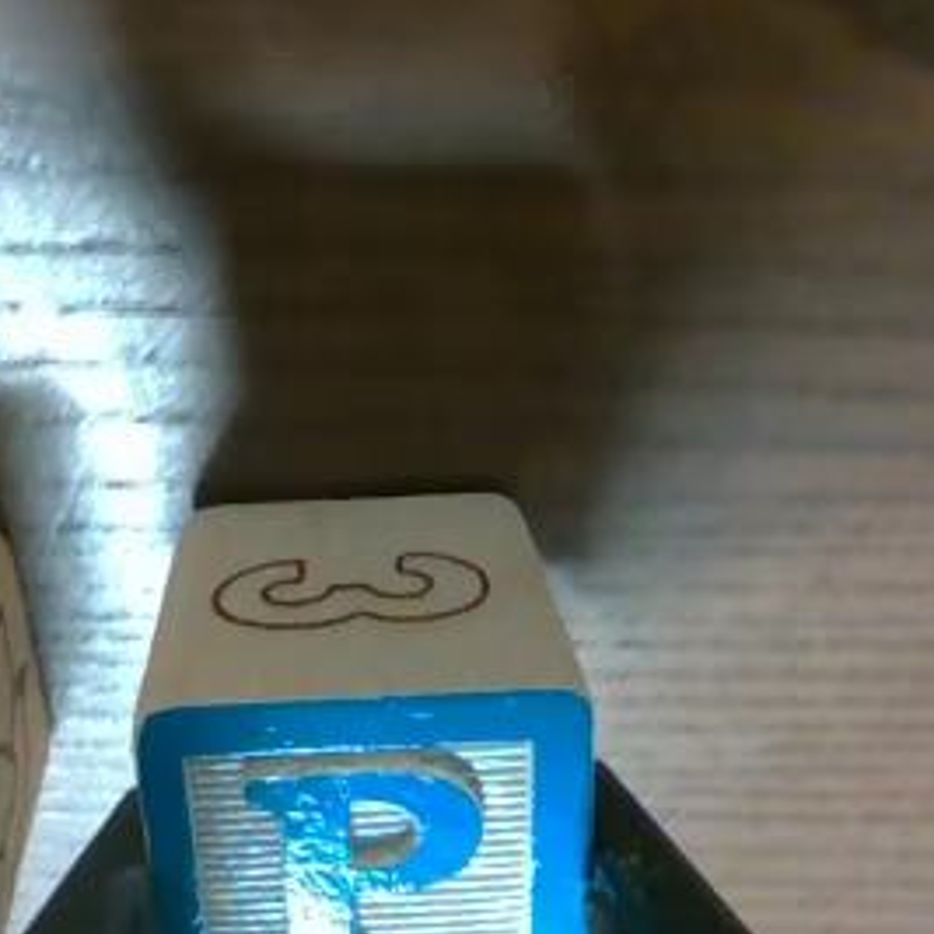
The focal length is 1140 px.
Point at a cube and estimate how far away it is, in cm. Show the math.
Location: (362, 743)
Opposite edges: (142, 778), (593, 760)
Apparent span = sqrt((593 - 142)^2 + (778 - 760)^2) = 451 px
Actual span ≈ 3.0 cm
Depth = focal length * actual span / apparent span = 1140 * 3.0 / 451 = 7.6 cm
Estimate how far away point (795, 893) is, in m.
0.14
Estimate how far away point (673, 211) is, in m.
0.09
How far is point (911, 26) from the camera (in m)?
0.08
